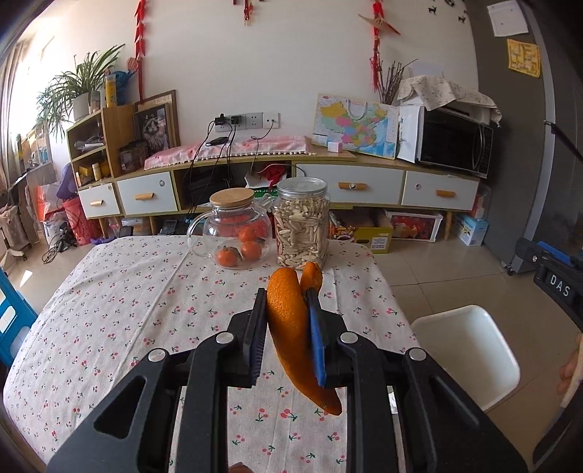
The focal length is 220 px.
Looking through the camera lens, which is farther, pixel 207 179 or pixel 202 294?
pixel 207 179

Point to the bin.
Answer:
[466,349]

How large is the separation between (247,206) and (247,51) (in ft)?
3.319

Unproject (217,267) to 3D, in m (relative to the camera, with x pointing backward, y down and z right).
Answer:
(-0.418, 0.053, -0.135)

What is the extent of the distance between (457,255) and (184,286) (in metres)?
1.216

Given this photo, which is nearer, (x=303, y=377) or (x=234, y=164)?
(x=303, y=377)

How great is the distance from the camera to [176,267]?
0.413 meters

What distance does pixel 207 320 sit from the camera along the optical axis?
311 millimetres

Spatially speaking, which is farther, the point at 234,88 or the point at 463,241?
the point at 463,241

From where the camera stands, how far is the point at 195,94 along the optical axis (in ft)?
3.104

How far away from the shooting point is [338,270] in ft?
1.308

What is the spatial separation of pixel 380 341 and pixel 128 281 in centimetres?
46.8

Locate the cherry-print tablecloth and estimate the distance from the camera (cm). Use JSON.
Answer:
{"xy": [127, 309], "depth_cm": 31.1}

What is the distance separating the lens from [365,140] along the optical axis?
37.85 inches

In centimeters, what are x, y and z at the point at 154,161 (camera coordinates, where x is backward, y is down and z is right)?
(-92.1, -39.3, -65.6)

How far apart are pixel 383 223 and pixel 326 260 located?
74.2cm

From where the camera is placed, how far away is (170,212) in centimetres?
99.4

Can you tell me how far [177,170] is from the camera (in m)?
0.907

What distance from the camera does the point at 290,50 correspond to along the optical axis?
82.5 centimetres
